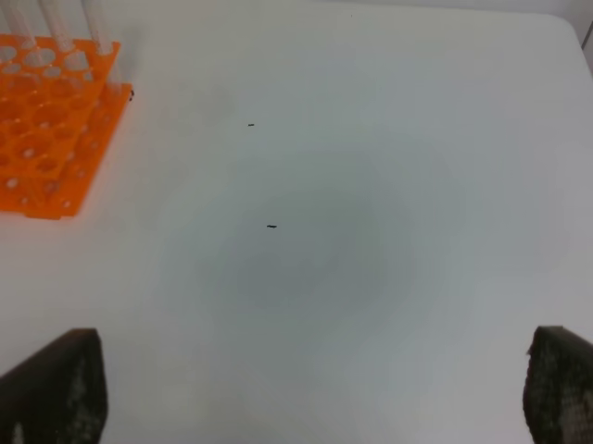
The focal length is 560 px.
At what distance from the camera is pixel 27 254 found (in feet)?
1.46

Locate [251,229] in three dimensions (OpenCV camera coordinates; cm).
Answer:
(-3.9, 0.6, 46.5)

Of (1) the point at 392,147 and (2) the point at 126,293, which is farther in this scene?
(1) the point at 392,147

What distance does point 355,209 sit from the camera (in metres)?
0.48

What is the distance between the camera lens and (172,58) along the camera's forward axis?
2.002ft

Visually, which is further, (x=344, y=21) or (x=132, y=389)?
(x=344, y=21)

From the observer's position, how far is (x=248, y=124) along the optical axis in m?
0.55

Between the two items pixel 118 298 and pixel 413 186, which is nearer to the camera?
pixel 118 298

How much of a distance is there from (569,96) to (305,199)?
0.31m

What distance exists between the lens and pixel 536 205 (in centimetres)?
48.7

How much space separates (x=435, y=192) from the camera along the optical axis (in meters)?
0.49

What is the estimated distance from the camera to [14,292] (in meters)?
0.42

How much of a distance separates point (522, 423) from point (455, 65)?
38.6 centimetres

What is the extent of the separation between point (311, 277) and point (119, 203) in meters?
0.18

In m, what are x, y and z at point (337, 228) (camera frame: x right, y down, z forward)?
(0.033, 0.005, 0.468)

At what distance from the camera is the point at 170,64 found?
1.979 feet

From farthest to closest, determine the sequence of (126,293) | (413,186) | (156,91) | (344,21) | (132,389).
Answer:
1. (344,21)
2. (156,91)
3. (413,186)
4. (126,293)
5. (132,389)

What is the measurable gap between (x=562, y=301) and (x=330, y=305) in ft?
0.57

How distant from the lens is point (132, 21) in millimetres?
652

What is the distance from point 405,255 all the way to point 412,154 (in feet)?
0.39

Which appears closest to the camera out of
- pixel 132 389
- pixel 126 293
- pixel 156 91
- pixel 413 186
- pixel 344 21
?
pixel 132 389

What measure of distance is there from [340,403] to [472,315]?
12.0 cm

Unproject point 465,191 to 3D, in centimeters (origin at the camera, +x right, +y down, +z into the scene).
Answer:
(14.6, -2.7, 49.6)
